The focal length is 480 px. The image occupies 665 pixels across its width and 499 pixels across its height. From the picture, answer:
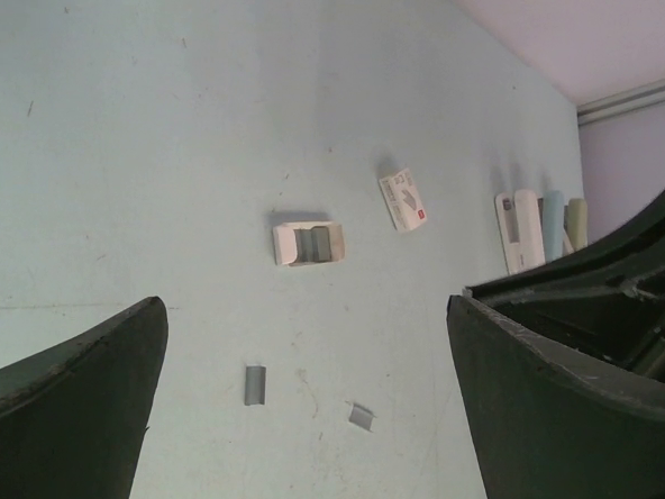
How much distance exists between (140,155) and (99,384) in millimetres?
228

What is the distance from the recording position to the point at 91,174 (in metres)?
0.276

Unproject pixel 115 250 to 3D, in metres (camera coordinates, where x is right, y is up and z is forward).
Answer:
(-0.129, 0.000, 0.281)

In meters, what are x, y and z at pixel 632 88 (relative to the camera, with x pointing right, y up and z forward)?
(0.484, 0.260, 0.794)

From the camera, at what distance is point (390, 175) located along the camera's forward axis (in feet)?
1.535

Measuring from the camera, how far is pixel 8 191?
24.6cm

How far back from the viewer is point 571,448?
0.081 m

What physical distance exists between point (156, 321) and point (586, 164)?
904 millimetres

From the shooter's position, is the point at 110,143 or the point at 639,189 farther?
the point at 639,189

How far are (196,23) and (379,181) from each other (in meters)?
0.207

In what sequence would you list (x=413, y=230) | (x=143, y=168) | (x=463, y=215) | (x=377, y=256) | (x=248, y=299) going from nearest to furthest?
1. (x=143, y=168)
2. (x=248, y=299)
3. (x=377, y=256)
4. (x=413, y=230)
5. (x=463, y=215)

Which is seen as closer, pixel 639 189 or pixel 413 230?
pixel 413 230

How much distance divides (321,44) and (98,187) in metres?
0.242

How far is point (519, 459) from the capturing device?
0.101m

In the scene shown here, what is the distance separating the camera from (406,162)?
0.488 metres

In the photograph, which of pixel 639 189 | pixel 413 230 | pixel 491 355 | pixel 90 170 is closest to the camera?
pixel 491 355

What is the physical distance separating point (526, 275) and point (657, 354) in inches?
2.73

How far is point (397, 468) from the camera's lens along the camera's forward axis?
42.8cm

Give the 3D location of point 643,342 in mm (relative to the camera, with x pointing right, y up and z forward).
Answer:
(146, -44, 233)

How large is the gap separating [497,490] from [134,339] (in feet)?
0.309

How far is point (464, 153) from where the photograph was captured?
1.872 ft

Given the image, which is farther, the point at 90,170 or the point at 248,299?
the point at 248,299

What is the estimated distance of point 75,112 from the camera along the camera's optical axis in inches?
10.79
